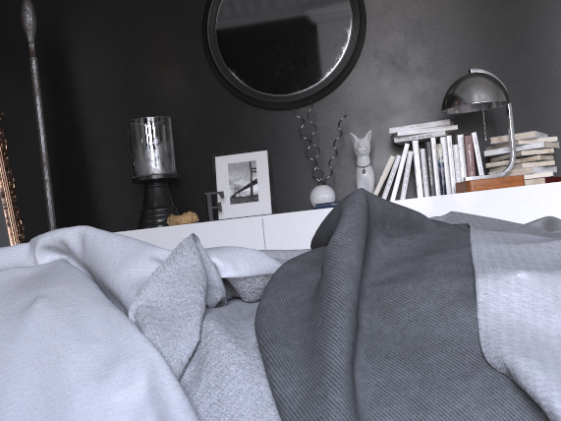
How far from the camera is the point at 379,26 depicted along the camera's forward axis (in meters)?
4.98

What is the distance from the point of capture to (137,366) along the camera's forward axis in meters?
1.14

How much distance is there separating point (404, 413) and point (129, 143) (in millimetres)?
4071

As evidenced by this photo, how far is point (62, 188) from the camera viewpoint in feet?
17.0

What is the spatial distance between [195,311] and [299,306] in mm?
155

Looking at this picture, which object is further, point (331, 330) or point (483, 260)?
point (483, 260)

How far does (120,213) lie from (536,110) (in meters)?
2.39

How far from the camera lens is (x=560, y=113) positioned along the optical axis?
4852 millimetres

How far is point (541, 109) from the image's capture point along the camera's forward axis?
15.9 ft

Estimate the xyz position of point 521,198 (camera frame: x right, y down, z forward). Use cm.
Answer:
(112, -5, 422)

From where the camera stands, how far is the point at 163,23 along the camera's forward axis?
5127 millimetres

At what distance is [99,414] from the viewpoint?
43.3 inches

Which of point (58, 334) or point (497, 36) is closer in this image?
point (58, 334)

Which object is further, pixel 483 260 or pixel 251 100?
pixel 251 100

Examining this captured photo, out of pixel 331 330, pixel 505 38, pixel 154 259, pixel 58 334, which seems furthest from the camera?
pixel 505 38

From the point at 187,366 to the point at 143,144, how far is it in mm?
3720

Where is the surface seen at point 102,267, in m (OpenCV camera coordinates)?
(-0.30, 0.09, 1.45)

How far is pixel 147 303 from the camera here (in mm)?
1294

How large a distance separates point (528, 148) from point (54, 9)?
2.81 m

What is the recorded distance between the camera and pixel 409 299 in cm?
117

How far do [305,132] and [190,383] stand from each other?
12.9 feet

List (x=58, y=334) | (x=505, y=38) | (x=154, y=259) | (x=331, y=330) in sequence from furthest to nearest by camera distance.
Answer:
(x=505, y=38) → (x=154, y=259) → (x=58, y=334) → (x=331, y=330)

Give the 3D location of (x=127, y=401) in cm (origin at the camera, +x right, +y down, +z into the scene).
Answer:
(-20, 25, 111)
